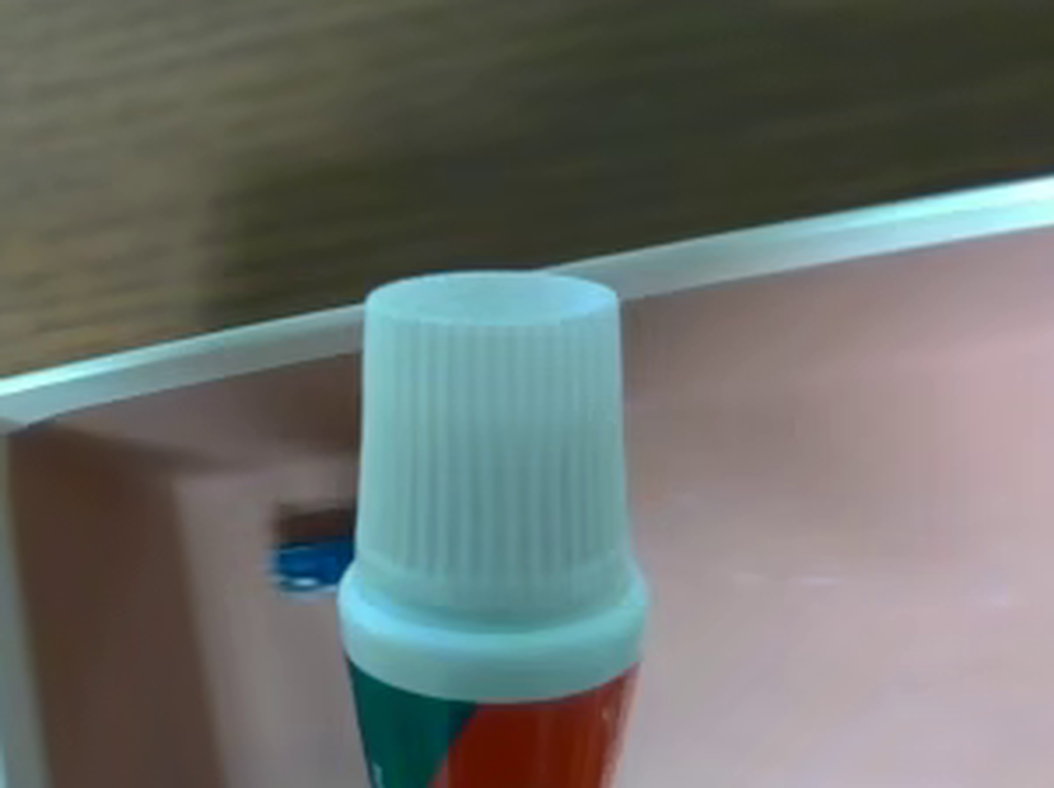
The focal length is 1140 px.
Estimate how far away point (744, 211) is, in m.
0.209
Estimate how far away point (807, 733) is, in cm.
20.3
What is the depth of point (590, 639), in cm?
6.6
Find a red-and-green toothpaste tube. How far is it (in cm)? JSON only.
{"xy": [491, 586], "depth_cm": 6.5}
